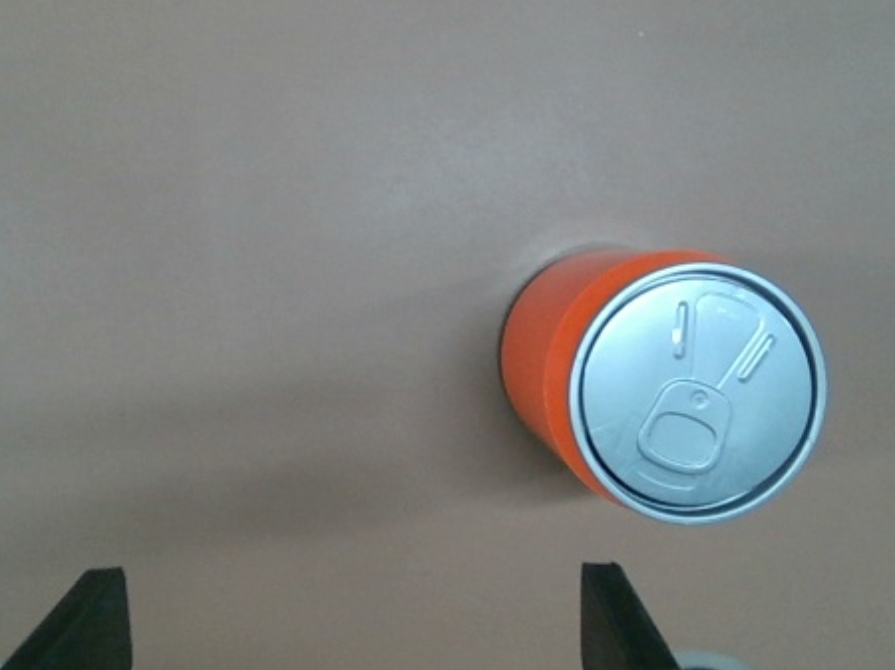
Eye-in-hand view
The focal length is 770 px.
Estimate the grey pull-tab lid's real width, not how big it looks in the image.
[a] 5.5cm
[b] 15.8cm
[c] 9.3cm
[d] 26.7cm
[b] 15.8cm
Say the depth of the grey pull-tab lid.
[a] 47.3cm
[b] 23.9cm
[a] 47.3cm
